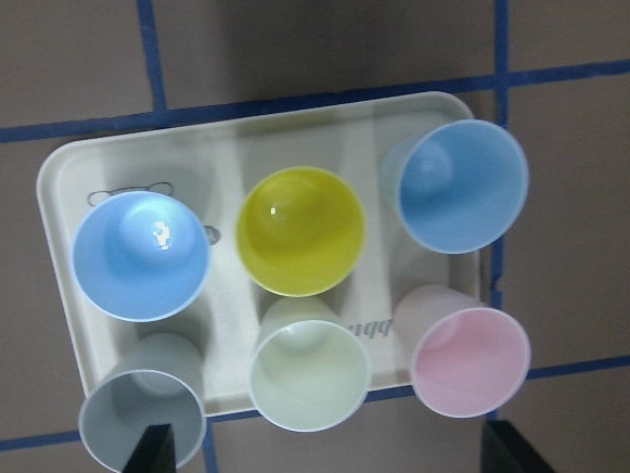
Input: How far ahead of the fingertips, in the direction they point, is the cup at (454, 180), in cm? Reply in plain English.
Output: Along where the gripper points, the separation between its tips and the cup at (454, 180) is 19.0 centimeters.
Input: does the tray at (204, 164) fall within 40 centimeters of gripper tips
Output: yes
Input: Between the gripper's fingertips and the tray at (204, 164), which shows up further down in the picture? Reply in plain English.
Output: In the picture, the gripper's fingertips appear further down.
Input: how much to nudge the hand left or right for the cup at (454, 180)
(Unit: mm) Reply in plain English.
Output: The TCP must translate sideways to align with the cup at (454, 180), by 99 millimeters to the right.
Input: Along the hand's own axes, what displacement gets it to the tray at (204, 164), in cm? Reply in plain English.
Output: In the tool frame, the offset from the fingertips to the tray at (204, 164) is 7.1 centimeters to the left, 9.7 centimeters up and 20.1 centimeters forward.
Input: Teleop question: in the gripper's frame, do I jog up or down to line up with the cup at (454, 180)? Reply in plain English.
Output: In the gripper's frame, the vertical direction toward the cup at (454, 180) is up.
